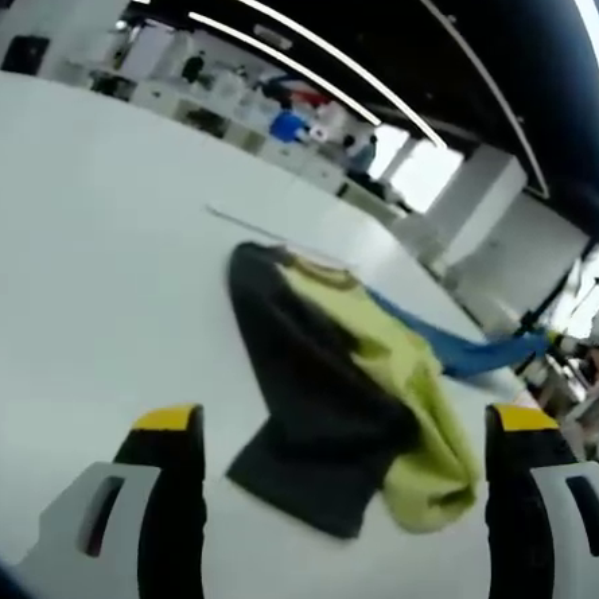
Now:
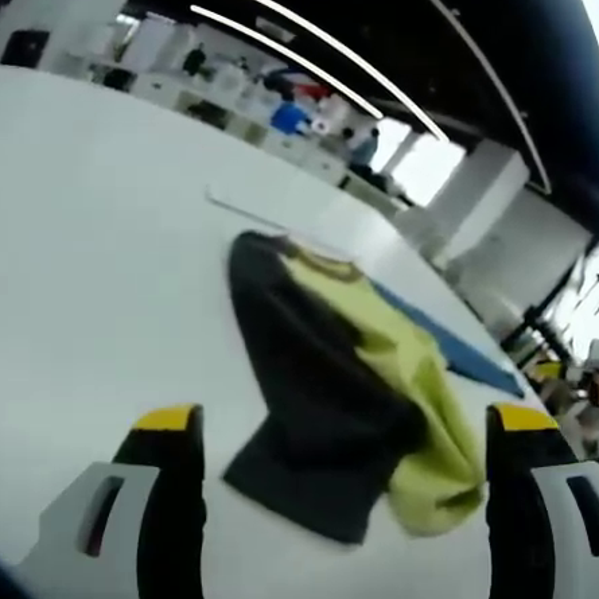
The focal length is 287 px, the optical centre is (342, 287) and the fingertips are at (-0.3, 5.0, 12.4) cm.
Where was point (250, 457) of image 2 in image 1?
[251, 456]
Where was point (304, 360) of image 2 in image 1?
[302, 364]
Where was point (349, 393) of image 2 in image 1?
[345, 396]
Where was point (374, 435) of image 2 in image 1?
[370, 436]
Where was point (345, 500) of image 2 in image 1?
[341, 496]
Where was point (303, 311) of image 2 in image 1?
[300, 318]
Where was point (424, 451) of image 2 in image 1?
[417, 451]
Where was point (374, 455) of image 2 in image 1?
[370, 454]
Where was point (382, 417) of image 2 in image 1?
[378, 419]
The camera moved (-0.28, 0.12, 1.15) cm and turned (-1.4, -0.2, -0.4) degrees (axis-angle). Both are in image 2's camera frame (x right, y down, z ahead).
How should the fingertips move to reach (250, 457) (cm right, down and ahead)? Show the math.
Same point in image 1: (251, 456)
Lens distortion: large, but it has little effect on this depth
Without the rotation = (251, 456) rotated by (1.4, 0.2, 0.4) degrees = (252, 446)
Parallax in y = 446 - 457 = -11 px
Pixels from centre = 446 - 287 = 159 px
Depth = (focal length * move down - pixels from centre * move ahead) / parallax = (287 * 0.12 - 159 * 1.15) / (-11) = (34.44 - 182.85) / (-11) = -148.41 / (-11) = 13.5 cm
Right of the camera: about -5.2 cm
Down from the camera: about 9.6 cm
Offset = (right, down, depth) - fingertips = (-5.2, 9.6, 13.5) - (-0.3, 5.0, 12.4) = (-4.9, 4.6, 1.1) cm
Would closing now pinch that exact spot? no
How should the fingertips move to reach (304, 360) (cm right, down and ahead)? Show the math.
Same point in image 1: (302, 364)
Lens distortion: small
Without the rotation = (302, 364) rotated by (1.4, 0.2, 0.4) degrees = (303, 356)
Parallax in y = 356 - 360 = -4 px, too small to triangulate
Estimated depth: about 19.9 cm
Right of the camera: about -2.7 cm
Down from the camera: about 5.2 cm
Offset = (right, down, depth) - fingertips = (-2.7, 5.2, 19.9) - (-0.3, 5.0, 12.4) = (-2.4, 0.2, 7.5) cm
Would closing now pinch that exact spot? no
